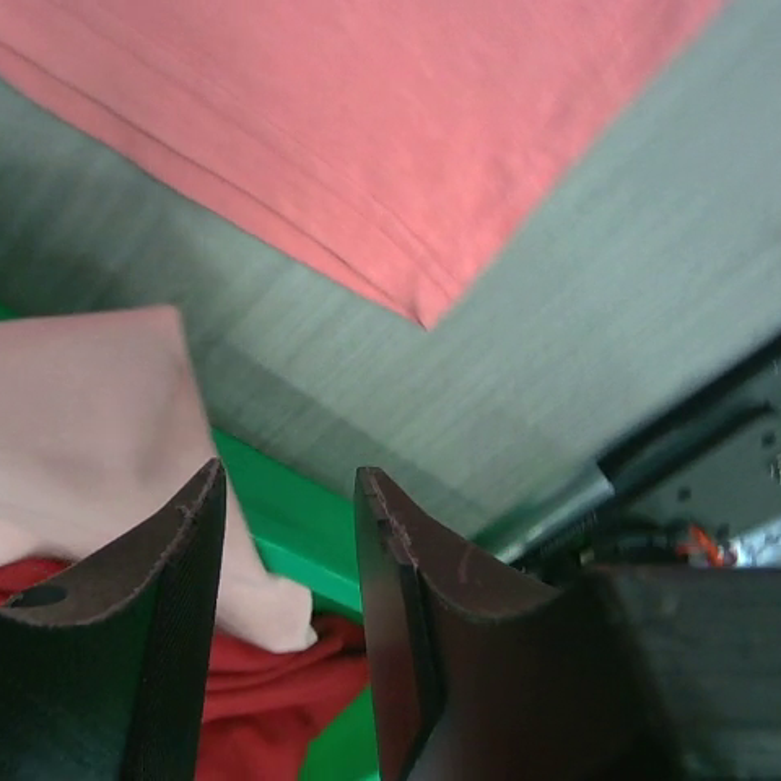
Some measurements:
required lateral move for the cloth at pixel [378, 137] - Right
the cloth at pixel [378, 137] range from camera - 187 millimetres
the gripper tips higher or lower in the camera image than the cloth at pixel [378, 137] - Lower
